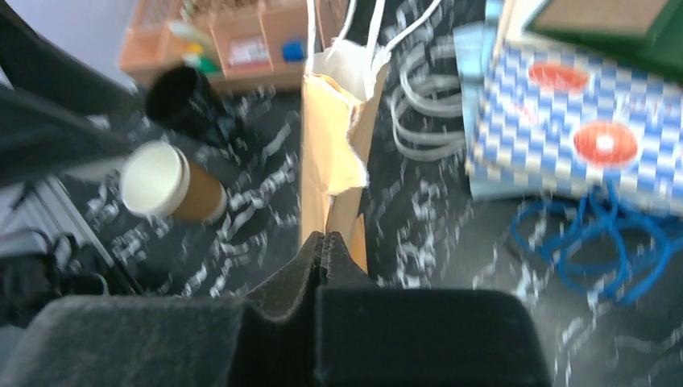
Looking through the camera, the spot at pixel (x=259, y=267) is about 0.447 m away.
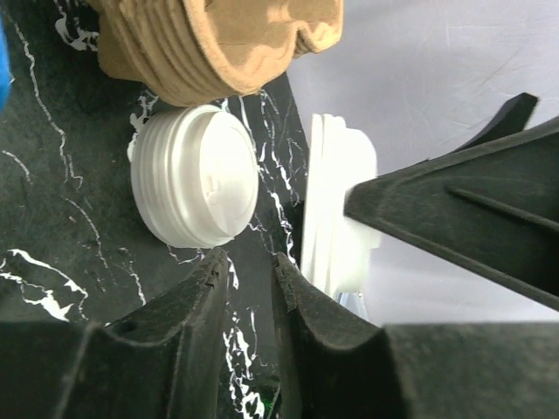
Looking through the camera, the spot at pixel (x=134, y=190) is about 0.209 m away.
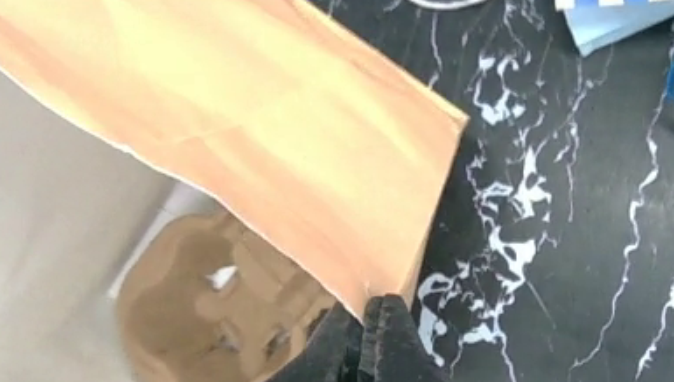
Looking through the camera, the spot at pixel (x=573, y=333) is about 0.412 m away.
